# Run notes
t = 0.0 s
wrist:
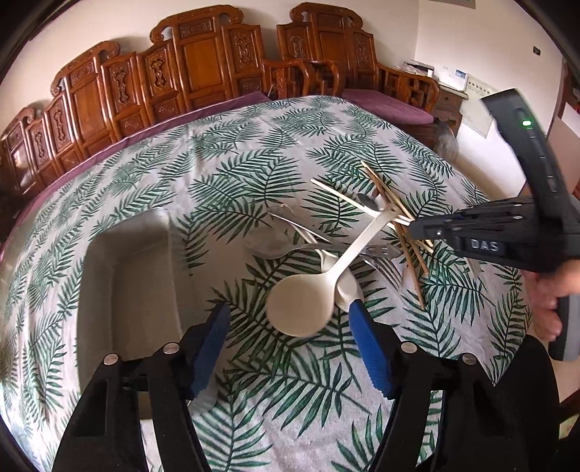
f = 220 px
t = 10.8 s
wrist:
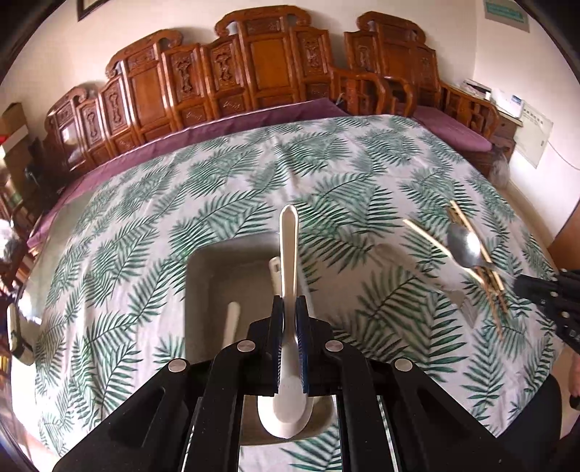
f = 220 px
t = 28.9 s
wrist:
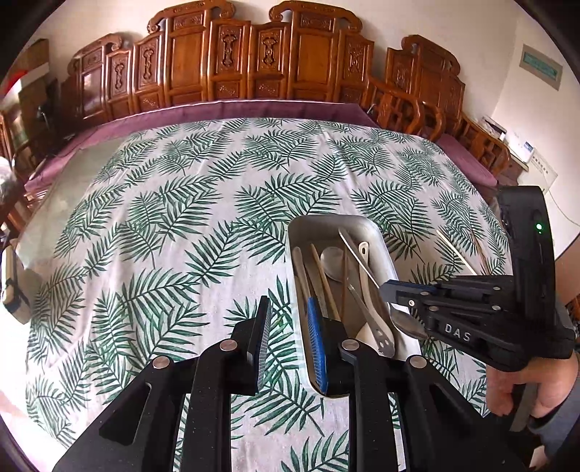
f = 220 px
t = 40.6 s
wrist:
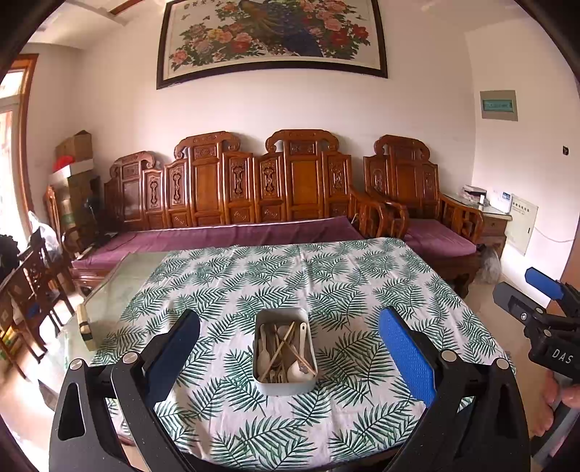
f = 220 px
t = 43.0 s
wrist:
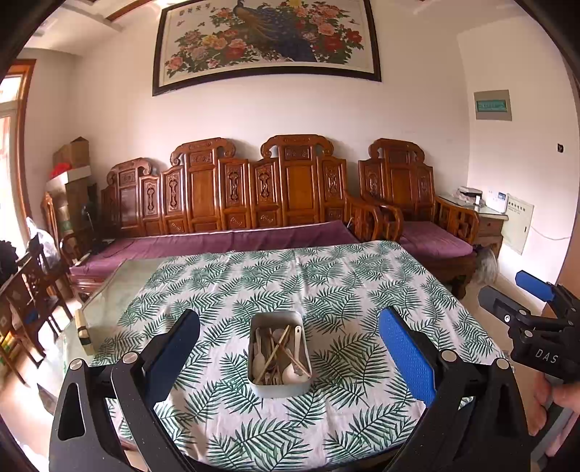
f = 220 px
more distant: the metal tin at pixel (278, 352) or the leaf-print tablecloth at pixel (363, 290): the leaf-print tablecloth
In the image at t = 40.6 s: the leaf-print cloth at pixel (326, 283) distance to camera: 0.707 m
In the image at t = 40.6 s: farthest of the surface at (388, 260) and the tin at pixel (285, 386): the surface at (388, 260)
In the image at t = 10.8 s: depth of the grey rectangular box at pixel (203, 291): 0.251 m
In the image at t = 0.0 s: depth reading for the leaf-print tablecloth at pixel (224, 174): 0.337 m
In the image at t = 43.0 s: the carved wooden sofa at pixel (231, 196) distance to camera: 1.529 m
